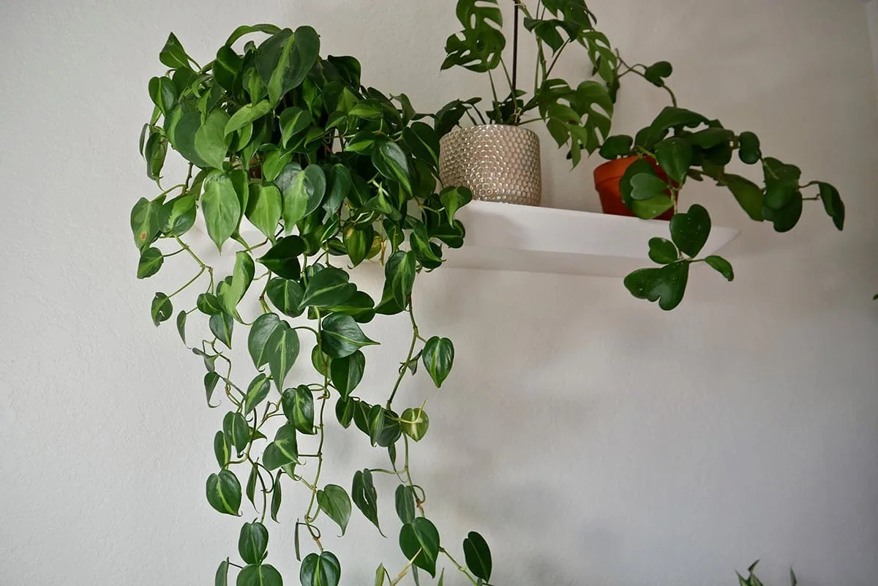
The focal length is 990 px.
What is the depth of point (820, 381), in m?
1.767
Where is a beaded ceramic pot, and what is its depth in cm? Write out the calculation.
Pixel: (492, 163)
Endpoints: (440, 149), (540, 176)
Apparent size = sqrt((540 - 440)^2 + (176 - 149)^2) = 104 px
Real size: about 14.1 cm
Distance from the camera = focal length * real size / apparent size = 990 * 14.1 / 104 = 134.2 cm
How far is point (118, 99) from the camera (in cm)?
132.1
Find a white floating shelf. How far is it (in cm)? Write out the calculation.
Pixel: (559, 241)
Endpoints: (443, 248), (728, 243)
Apparent size = sqrt((728 - 443)^2 + (248 - 243)^2) = 285 px
Real size: about 39.6 cm
Distance from the camera = focal length * real size / apparent size = 990 * 39.6 / 285 = 137.6 cm
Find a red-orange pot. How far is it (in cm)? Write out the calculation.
Pixel: (613, 188)
Endpoints: (594, 180), (669, 194)
Apparent size = sqrt((669 - 594)^2 + (194 - 180)^2) = 76 px
Real size: about 11.1 cm
Distance from the camera = focal length * real size / apparent size = 990 * 11.1 / 76 = 144.6 cm
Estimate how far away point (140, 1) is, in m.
1.352
